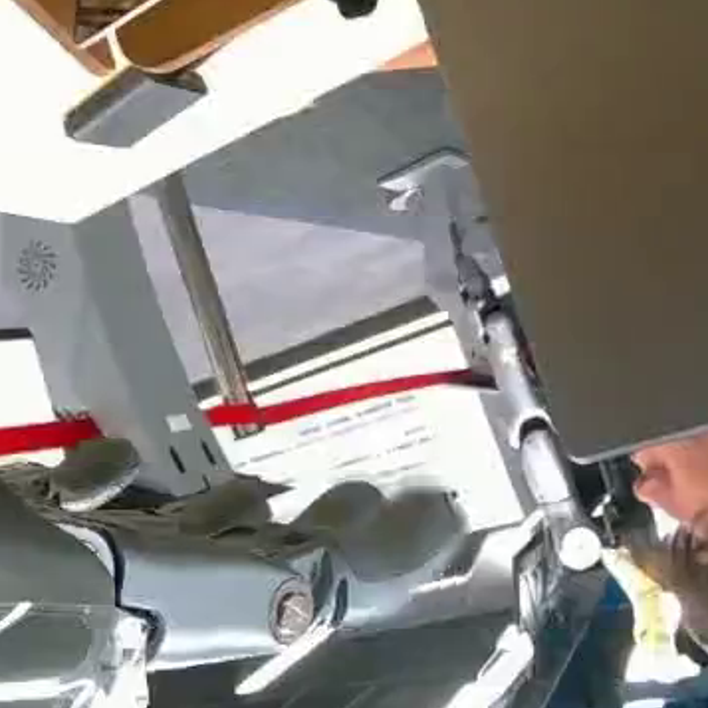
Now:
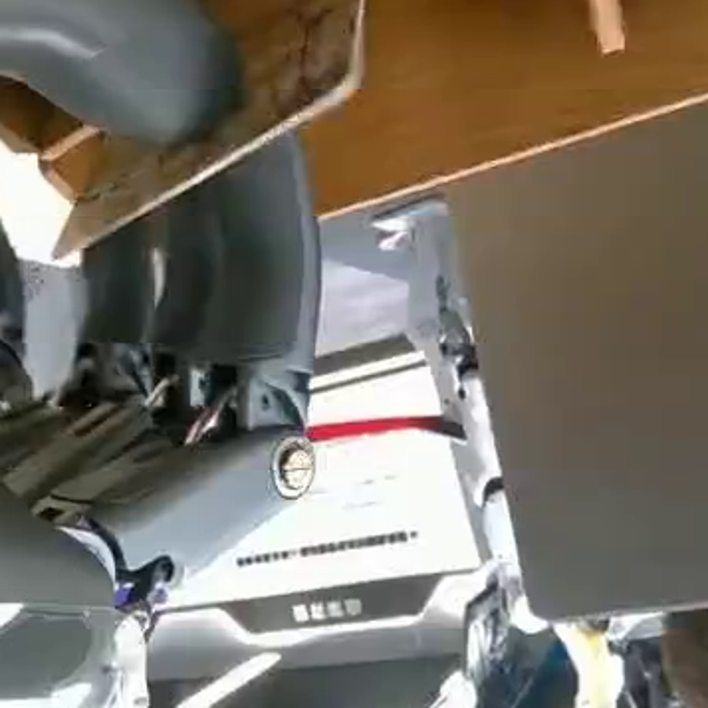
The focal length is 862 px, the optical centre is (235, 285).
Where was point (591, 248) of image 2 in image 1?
[590, 82]
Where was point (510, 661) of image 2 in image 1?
[563, 610]
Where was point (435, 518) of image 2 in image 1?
[473, 476]
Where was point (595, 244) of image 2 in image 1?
[594, 77]
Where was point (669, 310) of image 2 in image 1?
[676, 129]
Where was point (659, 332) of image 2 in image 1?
[668, 152]
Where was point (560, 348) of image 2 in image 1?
[566, 185]
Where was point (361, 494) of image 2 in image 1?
[398, 460]
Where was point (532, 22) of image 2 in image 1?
out of view
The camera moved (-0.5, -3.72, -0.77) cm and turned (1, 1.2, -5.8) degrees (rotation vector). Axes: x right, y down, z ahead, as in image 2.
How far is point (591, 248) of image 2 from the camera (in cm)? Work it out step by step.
In image 1: (590, 82)
Lens distortion: small
Corrected for the turn = (590, 82) rotated by (-1, -1.2, 5.8) degrees = (586, 135)
Shift in y = 135 − 248 = -113 px
Pixels from centre = 135 − 285 = -150 px
Depth = (focal length × move down − pixels from centre × move ahead) ÷ shift = (862 × (-3.72) − (-150) × (-0.77)) ÷ (-113) = (-3206.64 − 115.5) ÷ (-113) = -3322.14 ÷ (-113) = 29.4 cm
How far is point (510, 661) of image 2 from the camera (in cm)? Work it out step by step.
In image 1: (563, 610)
Lens distortion: small
Corrected for the turn = (563, 610) rotated by (-1, -1.2, 5.8) degrees = (510, 655)
Shift in y = 655 − 661 = -6 px, too small to triangulate
Estimated depth ≈ 464.0 cm
